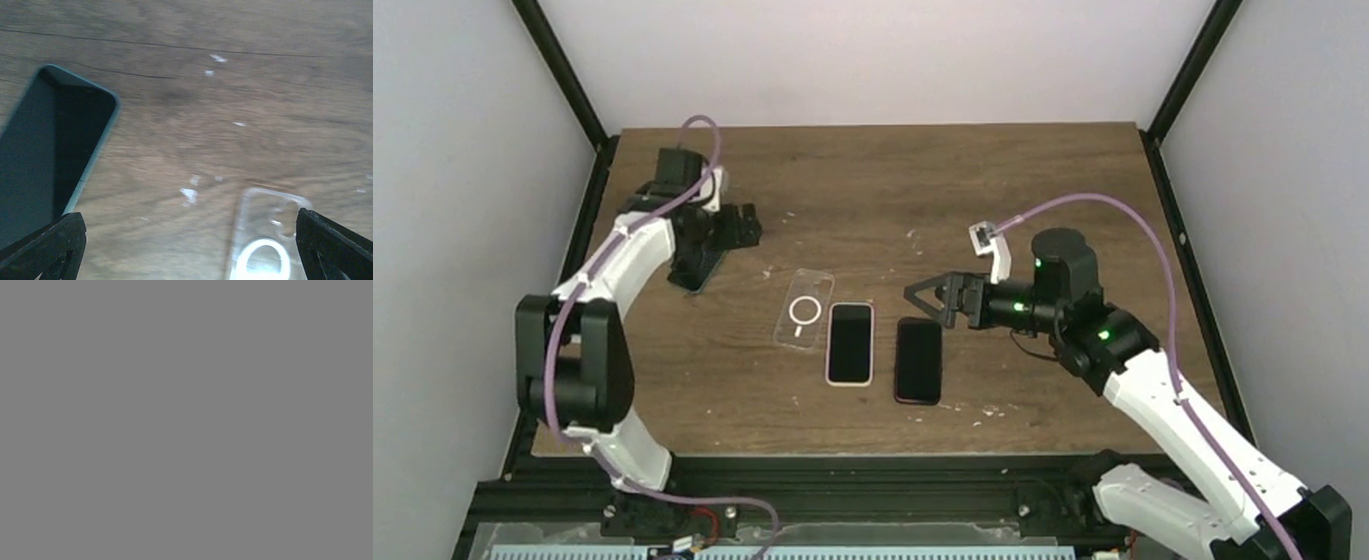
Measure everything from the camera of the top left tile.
Q: Order pixel <33, 146> and the case at <268, 233> by distance to the camera: which is closest? Reply in plain English.
A: Of pixel <33, 146> and the case at <268, 233>, nearest the camera position is pixel <33, 146>.
Q: which is nearer, pixel <356, 32> or pixel <86, 252>
Reply in plain English.
A: Depth-wise, of pixel <356, 32> and pixel <86, 252>, the nearer is pixel <86, 252>.
Q: More than 39cm between the camera and pixel <267, 21>? (yes/no)
A: No.
Q: Say the depth of pixel <175, 80>. Reply in plain English.
A: The camera is separated from pixel <175, 80> by 22.0cm.
Q: how far is it pixel <145, 150> to the case at <268, 233>
Reply in plain English.
A: The distance separating pixel <145, 150> and the case at <268, 233> is roughly 14.9cm.
